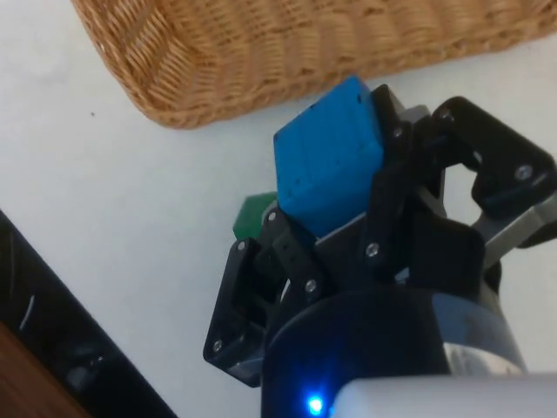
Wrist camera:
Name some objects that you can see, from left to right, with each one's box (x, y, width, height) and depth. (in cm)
wicker basket: [73, 0, 484, 128], 39.3 cm
green block: [233, 192, 44, 48], 43.0 cm

